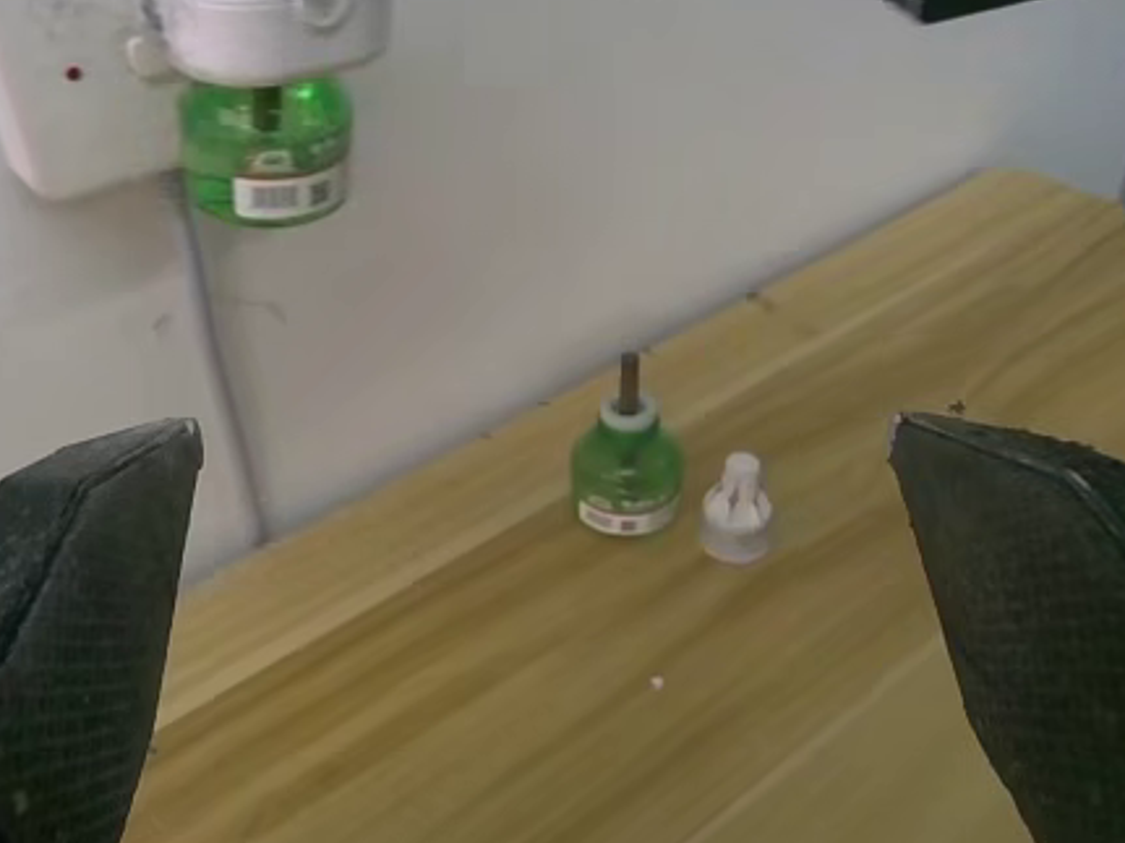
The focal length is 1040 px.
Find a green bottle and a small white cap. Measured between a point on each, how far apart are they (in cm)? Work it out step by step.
Green bottle: pixel (630, 460), depth ≈ 41.0 cm
Small white cap: pixel (734, 507), depth ≈ 39.4 cm
Difference in the image plane ≈ 4.1 cm
Depth difference = 41.0 - 39.4 = 1.6 cm
Total distance = sqrt(difference in the image plane^2 + depth difference^2) = sqrt(4.1^2 + 1.6^2) = 4.4 cm
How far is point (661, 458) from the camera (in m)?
0.413
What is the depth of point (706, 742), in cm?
33.6
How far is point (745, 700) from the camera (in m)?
0.346
